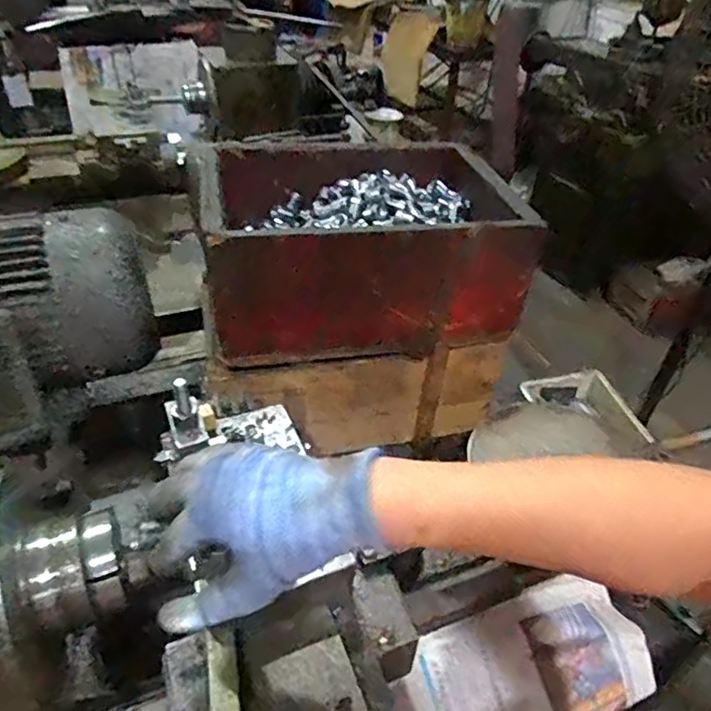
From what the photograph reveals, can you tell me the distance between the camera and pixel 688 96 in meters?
1.82

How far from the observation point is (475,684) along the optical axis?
1.754 ft

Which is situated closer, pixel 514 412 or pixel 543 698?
pixel 543 698

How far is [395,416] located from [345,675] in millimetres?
383

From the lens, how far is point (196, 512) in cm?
31.4

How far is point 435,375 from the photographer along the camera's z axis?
2.353ft

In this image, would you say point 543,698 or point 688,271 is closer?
point 543,698

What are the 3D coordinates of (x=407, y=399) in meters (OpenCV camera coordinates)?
(0.066, 0.055, 0.738)

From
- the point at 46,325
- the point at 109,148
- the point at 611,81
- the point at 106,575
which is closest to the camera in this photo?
the point at 106,575

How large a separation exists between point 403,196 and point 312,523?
49.9 cm

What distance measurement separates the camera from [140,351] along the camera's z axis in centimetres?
64.3

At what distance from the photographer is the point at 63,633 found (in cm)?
36.5

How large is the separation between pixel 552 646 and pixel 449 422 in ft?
0.98

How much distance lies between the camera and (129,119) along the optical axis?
3.791 ft

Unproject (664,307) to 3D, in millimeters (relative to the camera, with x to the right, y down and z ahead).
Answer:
(1314, -203, 2483)

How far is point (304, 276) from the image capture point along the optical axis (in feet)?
1.97

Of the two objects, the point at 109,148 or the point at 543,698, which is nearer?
the point at 543,698

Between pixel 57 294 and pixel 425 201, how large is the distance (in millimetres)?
436

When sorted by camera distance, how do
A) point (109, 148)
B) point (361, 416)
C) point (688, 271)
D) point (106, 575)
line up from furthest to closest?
point (688, 271) → point (109, 148) → point (361, 416) → point (106, 575)

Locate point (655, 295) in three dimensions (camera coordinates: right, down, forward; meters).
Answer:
(1.280, -0.255, 2.493)

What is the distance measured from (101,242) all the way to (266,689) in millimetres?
460

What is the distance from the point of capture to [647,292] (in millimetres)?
2478

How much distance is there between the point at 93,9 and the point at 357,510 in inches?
109.03
